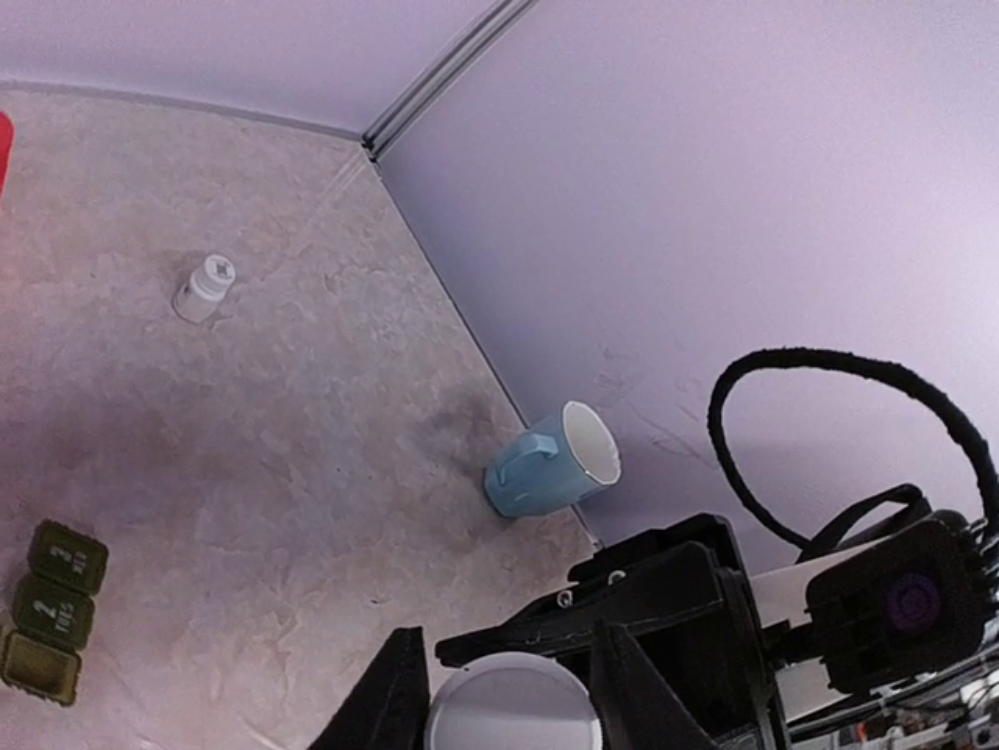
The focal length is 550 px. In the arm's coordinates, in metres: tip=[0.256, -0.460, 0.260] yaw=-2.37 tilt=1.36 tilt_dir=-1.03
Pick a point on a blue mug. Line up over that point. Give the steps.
Blue mug: pixel (567, 460)
Going straight down, the gripper lands at: (166, 716)
Offset right in the image ≈ 0.222 m
Offset up in the image ≈ 0.241 m
Image right, in the arm's axes = (cos(yaw), sin(yaw)) = (cos(-2.37), sin(-2.37)) = (-0.717, -0.697)
Image up, in the arm's axes = (-sin(yaw), cos(yaw)) = (0.697, -0.717)
Move = offset right · image right + offset up · image up = 0.222 · (-0.717, -0.697) + 0.241 · (0.697, -0.717) = (0.009, -0.328) m
New position = tip + move = (0.256, -0.460) + (0.009, -0.328) = (0.265, -0.788) m
Distance to move = √(0.009² + (-0.328)²) = 0.328 m
Already lined up (within 0.02 m)? 0.328 ≥ 0.02, so no
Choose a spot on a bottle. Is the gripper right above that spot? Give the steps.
Bottle: pixel (195, 300)
Going straight down, the gripper lands at: (166, 716)
Offset right in the image ≈ -0.079 m, ignoring height (the point only appears right of the landing spot because of the viewpoint)
Offset up in the image ≈ 0.256 m
Image right, in the arm's axes = (cos(yaw), sin(yaw)) = (cos(-2.37), sin(-2.37)) = (-0.717, -0.697)
Image up, in the arm's axes = (-sin(yaw), cos(yaw)) = (0.697, -0.717)
Move = offset right · image right + offset up · image up = -0.079 · (-0.717, -0.697) + 0.256 · (0.697, -0.717) = (0.235, -0.128) m
New position = tip + move = (0.256, -0.460) + (0.235, -0.128) = (0.491, -0.588) m
Distance to move = √(0.235² + (-0.128)²) = 0.268 m
Lined up (within 0.02 m)? 0.268 ≥ 0.02, so no
